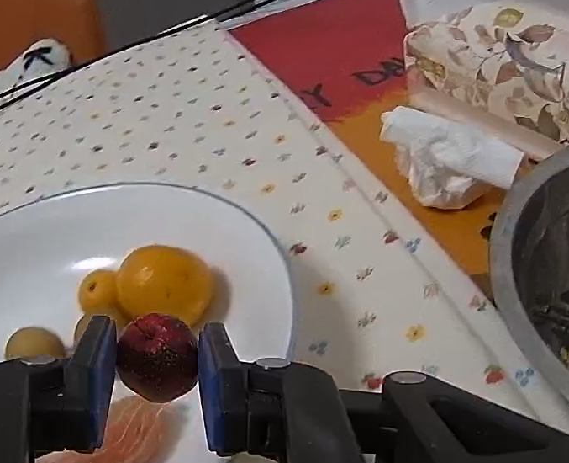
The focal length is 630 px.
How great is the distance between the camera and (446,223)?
0.292m

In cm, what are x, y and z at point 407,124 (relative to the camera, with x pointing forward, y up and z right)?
(29.2, 5.0, 5.9)

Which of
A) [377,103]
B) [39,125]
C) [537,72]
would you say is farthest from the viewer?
[39,125]

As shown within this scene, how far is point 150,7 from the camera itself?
1.715 m

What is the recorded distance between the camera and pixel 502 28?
29.8cm

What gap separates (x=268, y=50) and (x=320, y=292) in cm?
29.4

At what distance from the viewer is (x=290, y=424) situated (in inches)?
3.25

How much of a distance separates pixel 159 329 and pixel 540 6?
25.2 centimetres

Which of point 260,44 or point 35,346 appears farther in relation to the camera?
point 260,44

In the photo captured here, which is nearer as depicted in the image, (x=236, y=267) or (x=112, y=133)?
(x=236, y=267)

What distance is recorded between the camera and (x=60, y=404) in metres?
0.091

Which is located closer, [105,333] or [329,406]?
[329,406]

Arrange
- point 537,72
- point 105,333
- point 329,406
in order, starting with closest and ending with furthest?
point 329,406 < point 105,333 < point 537,72

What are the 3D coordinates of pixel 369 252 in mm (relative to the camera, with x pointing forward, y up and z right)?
(277, -10, 38)

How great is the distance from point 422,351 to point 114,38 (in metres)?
1.689

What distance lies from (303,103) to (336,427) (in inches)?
13.51

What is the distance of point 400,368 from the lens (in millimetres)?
228

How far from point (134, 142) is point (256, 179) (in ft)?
0.375

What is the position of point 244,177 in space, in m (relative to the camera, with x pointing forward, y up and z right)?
(0.351, 0.030, -0.022)

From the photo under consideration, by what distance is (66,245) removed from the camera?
0.959ft

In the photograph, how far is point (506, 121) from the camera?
310 mm

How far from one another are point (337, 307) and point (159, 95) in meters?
0.280

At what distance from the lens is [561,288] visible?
0.734 ft
